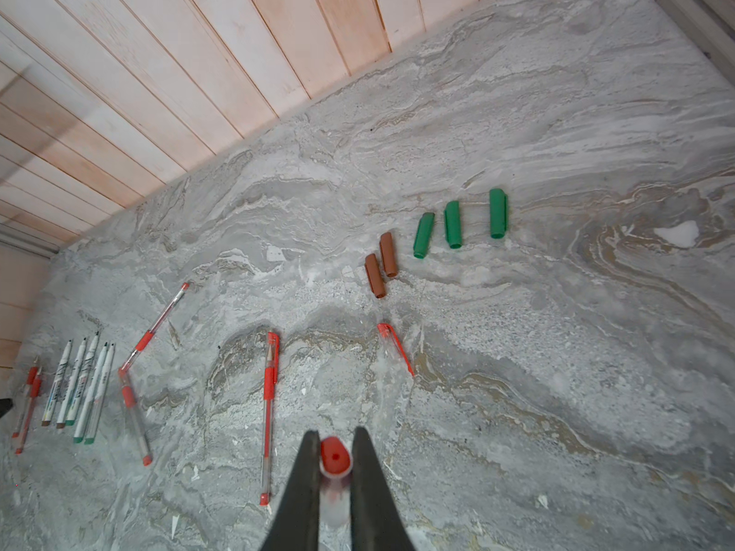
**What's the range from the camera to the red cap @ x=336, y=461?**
The red cap @ x=336, y=461 sits about 0.080 meters away.

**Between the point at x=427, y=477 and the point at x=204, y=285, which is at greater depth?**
Looks like the point at x=204, y=285.

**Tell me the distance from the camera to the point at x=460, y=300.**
Looks like 0.276 meters.

